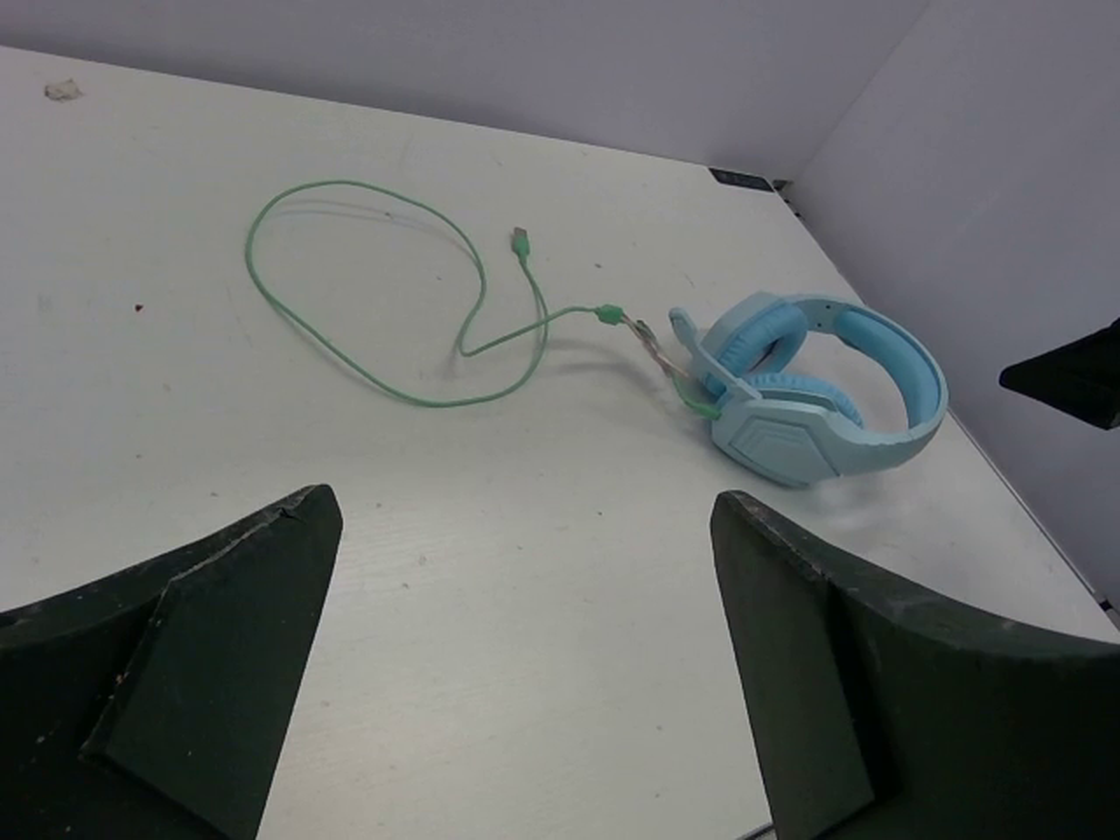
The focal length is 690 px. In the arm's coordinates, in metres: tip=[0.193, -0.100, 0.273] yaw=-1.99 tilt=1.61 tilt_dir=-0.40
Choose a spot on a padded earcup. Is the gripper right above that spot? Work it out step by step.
Padded earcup: pixel (760, 380)
Spot straight below the gripper: (326, 792)
Offset right in the picture ≈ 0.266 m
Offset up in the picture ≈ 0.314 m
Picture right, in the arm's axes = (cos(yaw), sin(yaw)) = (cos(-1.99), sin(-1.99)) = (-0.407, -0.913)
Picture up, in the arm's axes = (-sin(yaw), cos(yaw)) = (0.913, -0.407)
Move = offset right × picture right + offset up × picture up = 0.266 × (-0.407, -0.913) + 0.314 × (0.913, -0.407) = (0.178, -0.371) m
Target = tip + move = (0.193, -0.100) + (0.178, -0.371) = (0.371, -0.471) m
Distance to move = √(0.178² + (-0.371)²) = 0.411 m
Lined up (within 0.02 m)? 0.411 ≥ 0.02, so no
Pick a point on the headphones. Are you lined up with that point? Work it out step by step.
Headphones: pixel (791, 427)
Spot straight below the gripper: (326, 792)
Offset right in the picture ≈ 0.287 m
Offset up in the picture ≈ 0.270 m
Picture right, in the arm's axes = (cos(yaw), sin(yaw)) = (cos(-1.99), sin(-1.99)) = (-0.407, -0.913)
Picture up, in the arm's axes = (-sin(yaw), cos(yaw)) = (0.913, -0.407)
Move = offset right × picture right + offset up × picture up = 0.287 × (-0.407, -0.913) + 0.270 × (0.913, -0.407) = (0.130, -0.372) m
Target = tip + move = (0.193, -0.100) + (0.130, -0.372) = (0.323, -0.472) m
Distance to move = √(0.130² + (-0.372)²) = 0.394 m
Lined up (within 0.02 m)? 0.394 ≥ 0.02, so no
